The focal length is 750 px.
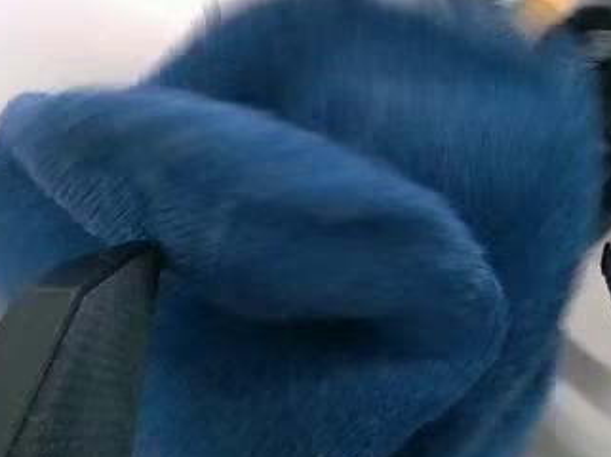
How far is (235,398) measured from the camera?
0.105m

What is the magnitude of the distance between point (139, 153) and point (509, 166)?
0.057 m

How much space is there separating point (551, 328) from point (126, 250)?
2.46 inches

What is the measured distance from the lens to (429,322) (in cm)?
9.8

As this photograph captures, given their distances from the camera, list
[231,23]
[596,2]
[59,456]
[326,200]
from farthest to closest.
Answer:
[596,2]
[231,23]
[326,200]
[59,456]

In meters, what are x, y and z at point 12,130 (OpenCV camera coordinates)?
(-0.044, -0.015, 0.113)

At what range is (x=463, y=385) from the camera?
0.101 metres

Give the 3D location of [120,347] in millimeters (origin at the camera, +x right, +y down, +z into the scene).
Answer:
(-21, 13, 85)

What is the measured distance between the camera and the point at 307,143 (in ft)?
0.323

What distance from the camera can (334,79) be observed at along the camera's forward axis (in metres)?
0.119

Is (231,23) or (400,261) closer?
(400,261)

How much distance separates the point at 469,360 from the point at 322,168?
0.106 ft

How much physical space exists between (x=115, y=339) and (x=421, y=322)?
39 mm

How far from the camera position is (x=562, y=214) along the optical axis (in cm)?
11.2

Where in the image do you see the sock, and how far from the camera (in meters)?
(313, 305), 0.099 meters

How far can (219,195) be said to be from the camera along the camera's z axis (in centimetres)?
9.5

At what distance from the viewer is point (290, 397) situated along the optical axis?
10.3cm

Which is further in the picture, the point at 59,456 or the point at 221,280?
the point at 221,280
